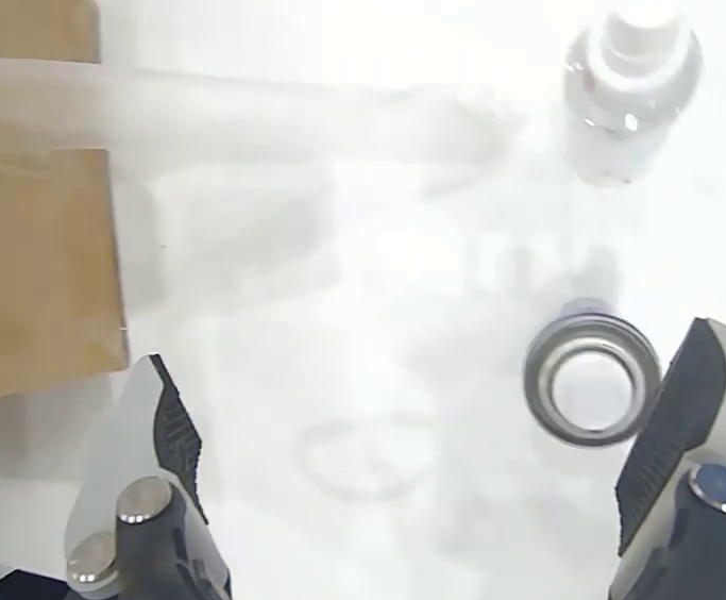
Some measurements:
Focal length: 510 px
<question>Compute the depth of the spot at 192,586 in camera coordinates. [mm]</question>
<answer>Approx. 73mm.</answer>
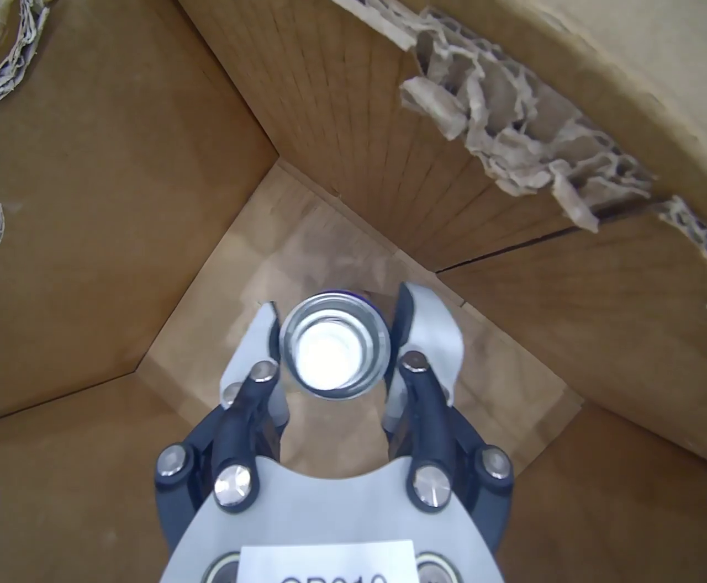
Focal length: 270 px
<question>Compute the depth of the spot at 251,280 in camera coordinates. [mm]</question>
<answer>Approx. 213mm.</answer>
